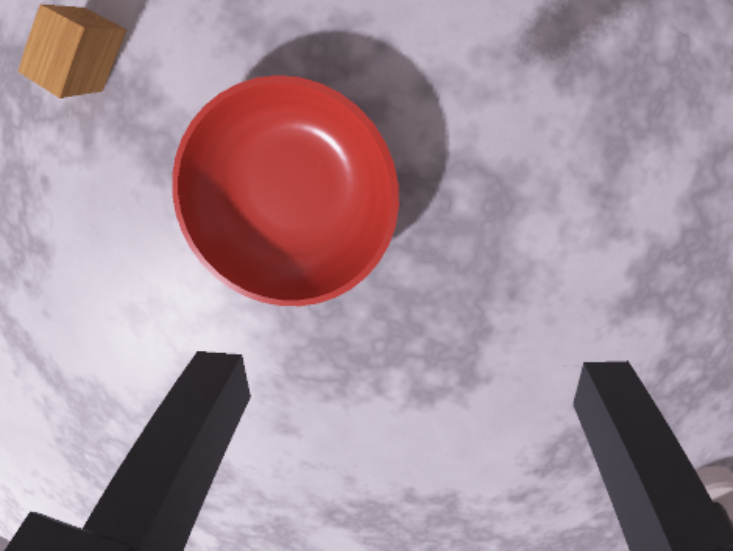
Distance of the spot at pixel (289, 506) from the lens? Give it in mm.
~298 millimeters
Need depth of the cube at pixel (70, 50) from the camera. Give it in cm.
~15.3 centimeters
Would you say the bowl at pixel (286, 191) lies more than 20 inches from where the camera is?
Nope
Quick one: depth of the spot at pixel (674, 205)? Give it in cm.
~18.3 centimeters
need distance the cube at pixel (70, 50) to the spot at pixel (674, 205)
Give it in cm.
~28.0 centimeters
